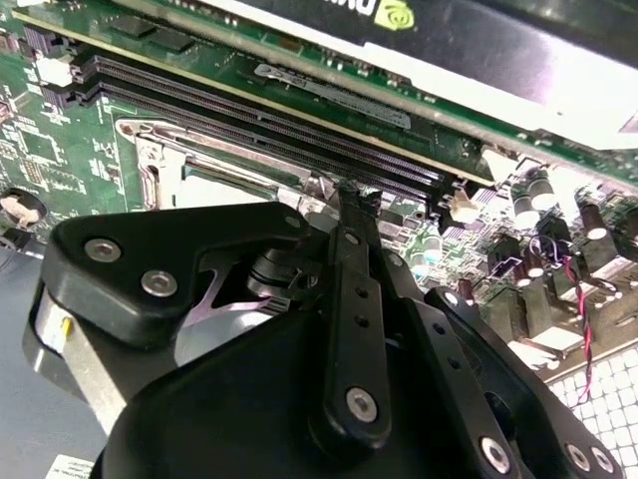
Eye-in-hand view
3D dist the spot at (449, 316) to the spot at (384, 150):
6.3 centimeters
Euclidean the spot at (346, 401)–the spot at (508, 102):
5.0 centimeters
range to the spot at (449, 316):
11.1 centimeters
extra camera distance the spot at (402, 150) compared to the spot at (508, 102):
5.3 centimeters
distance camera to the spot at (384, 150):
14.1 centimeters
